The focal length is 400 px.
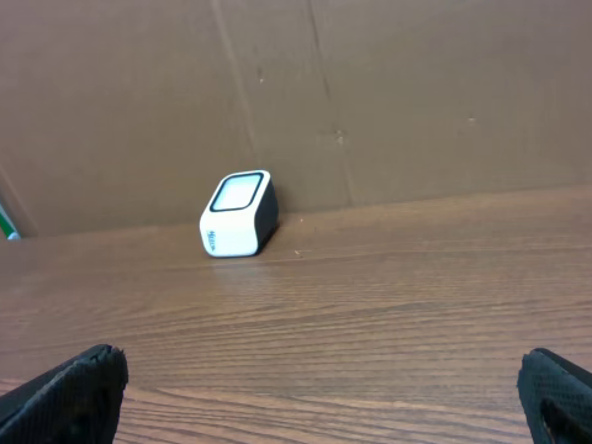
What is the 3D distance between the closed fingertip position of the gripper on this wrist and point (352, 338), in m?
0.292

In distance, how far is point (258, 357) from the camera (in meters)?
0.385

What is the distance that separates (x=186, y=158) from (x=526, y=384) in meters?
0.705

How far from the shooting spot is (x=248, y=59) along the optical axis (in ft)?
1.989

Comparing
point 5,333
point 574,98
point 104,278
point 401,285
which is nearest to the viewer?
point 401,285

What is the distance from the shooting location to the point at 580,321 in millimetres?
314

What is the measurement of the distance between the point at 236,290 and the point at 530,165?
436 millimetres

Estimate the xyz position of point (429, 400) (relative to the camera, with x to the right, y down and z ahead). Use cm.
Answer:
(10.0, 13.3, 29.0)

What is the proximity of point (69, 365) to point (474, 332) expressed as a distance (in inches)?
13.09

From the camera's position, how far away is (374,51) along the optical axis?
0.537m

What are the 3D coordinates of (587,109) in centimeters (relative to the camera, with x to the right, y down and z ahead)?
(37.5, -14.5, 47.8)

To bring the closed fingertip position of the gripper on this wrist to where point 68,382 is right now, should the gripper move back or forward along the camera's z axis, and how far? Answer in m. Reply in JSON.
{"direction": "back", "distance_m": 0.018}

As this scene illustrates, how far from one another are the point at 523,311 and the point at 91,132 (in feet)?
2.549

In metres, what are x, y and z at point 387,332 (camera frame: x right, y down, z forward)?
(0.086, 0.103, 0.367)

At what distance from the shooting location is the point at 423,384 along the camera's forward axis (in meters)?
0.305

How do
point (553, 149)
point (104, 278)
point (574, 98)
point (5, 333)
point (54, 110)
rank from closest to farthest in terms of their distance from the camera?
point (574, 98), point (553, 149), point (5, 333), point (104, 278), point (54, 110)

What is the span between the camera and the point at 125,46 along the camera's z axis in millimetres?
671

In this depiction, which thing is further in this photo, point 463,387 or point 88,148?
point 88,148

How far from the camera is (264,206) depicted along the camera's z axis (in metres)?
0.592

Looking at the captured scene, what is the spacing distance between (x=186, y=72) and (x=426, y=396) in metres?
0.582

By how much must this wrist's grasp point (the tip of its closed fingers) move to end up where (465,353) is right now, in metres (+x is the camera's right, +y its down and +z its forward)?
(0.132, 0.074, 0.225)

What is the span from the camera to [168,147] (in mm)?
735

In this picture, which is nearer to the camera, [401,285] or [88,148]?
[401,285]

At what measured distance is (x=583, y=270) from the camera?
0.367 m

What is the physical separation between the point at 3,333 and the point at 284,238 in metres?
0.393

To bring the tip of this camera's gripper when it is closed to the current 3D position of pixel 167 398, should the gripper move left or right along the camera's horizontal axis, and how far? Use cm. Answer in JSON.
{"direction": "left", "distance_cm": 12.2}

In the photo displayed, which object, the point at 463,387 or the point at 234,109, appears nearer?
the point at 463,387
